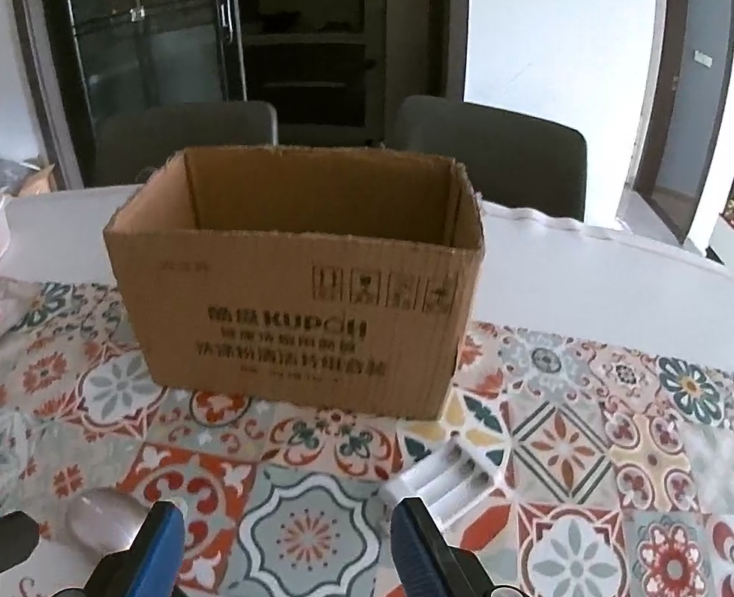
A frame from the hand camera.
A string stretched from the open cardboard box seen at (x=302, y=295) to pixel (x=390, y=302) would measure 52 mm.
By my estimate, pixel (x=581, y=375) is 394 mm from the camera.
In this image, the depth of the white battery charger seen at (x=452, y=483) is roughly 287 mm.
The distance between the lens and pixel (x=70, y=143) is 1556 mm.
The image puts the open cardboard box seen at (x=302, y=295) at a depth of 274 mm.
The camera is separated from the silver mouse seen at (x=103, y=520) by 218 mm.
The range from the camera to pixel (x=417, y=210) is 388 mm.
